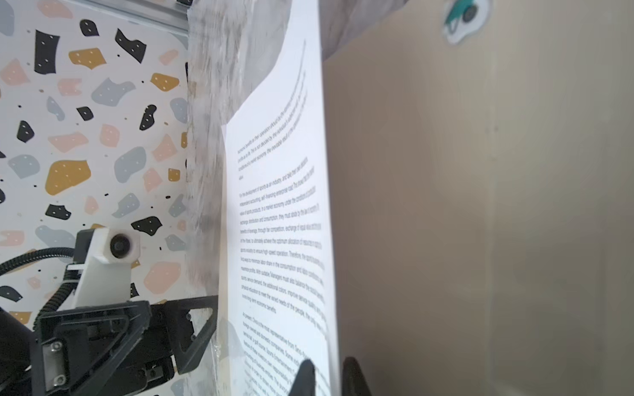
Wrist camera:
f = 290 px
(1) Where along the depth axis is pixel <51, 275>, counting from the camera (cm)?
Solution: 46cm
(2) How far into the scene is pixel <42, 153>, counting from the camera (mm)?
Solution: 438mm
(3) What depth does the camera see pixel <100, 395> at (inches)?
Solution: 8in
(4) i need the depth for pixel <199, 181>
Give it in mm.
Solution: 377mm
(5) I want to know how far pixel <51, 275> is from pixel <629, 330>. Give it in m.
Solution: 0.63m
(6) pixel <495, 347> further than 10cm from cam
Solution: no
